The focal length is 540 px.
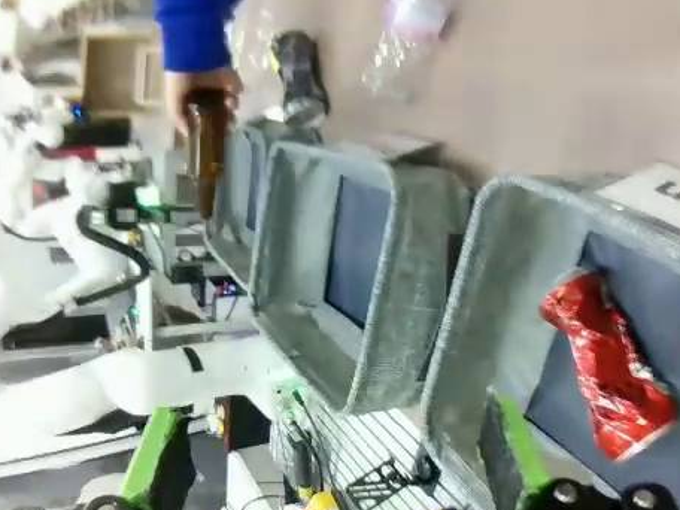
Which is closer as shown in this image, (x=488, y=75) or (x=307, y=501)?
(x=488, y=75)

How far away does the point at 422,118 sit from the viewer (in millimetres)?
519

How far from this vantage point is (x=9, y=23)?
4207 mm

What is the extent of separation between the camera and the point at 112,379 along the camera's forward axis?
89.4 centimetres

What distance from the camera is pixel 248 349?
3.453ft

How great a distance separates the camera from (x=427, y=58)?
506 millimetres

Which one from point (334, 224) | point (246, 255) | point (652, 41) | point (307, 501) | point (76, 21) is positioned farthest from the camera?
point (76, 21)

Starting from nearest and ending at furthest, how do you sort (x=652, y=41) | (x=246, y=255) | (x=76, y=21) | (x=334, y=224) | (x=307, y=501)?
(x=652, y=41) → (x=334, y=224) → (x=246, y=255) → (x=307, y=501) → (x=76, y=21)

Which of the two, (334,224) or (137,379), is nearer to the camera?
(334,224)

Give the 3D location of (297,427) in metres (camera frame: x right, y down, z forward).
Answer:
(-0.084, 0.346, 1.053)

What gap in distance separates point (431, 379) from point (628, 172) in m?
0.205

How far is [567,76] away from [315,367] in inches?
14.46

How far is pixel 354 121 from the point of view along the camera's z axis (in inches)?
24.82

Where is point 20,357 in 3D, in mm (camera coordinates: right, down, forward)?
(-3247, 1029, 4791)

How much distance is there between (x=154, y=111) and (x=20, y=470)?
276.8cm

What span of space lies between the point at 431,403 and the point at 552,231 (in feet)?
0.515

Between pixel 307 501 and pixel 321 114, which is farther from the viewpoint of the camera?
pixel 307 501

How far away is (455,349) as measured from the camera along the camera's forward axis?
0.391 meters

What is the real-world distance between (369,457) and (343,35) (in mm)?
678

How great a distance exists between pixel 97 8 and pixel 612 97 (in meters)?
5.242

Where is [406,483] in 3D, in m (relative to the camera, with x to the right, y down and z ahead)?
(0.096, 0.324, 0.721)

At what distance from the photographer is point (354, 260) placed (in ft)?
2.106

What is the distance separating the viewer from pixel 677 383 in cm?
29.2
